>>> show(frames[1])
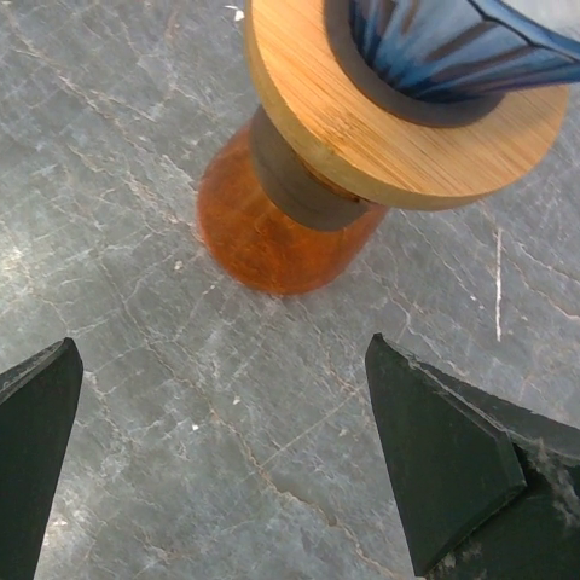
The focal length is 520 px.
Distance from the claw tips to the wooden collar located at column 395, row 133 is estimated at 7.6 cm.
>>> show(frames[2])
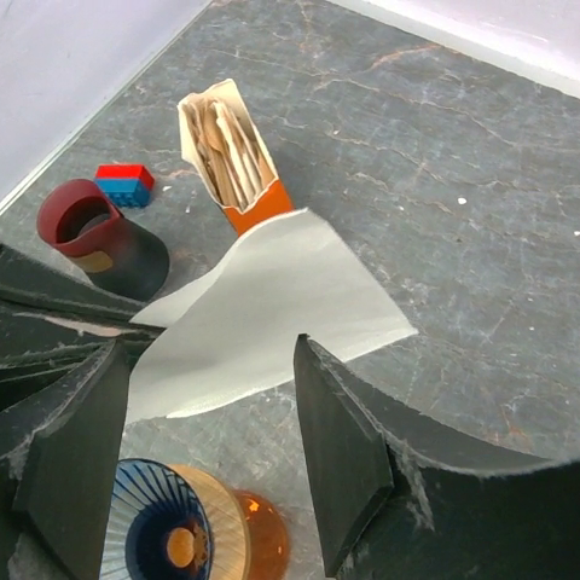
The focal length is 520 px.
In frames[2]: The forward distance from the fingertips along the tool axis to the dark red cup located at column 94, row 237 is 25.9 cm.
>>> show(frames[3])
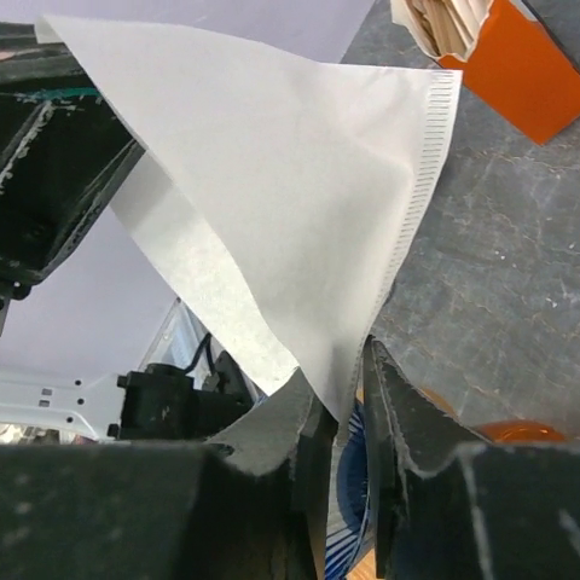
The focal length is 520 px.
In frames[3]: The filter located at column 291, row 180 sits 12.1 cm from the camera.
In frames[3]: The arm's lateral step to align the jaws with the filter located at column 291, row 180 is 1.3 cm left.
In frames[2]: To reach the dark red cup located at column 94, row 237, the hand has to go left.
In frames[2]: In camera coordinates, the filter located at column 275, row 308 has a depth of 16.2 cm.
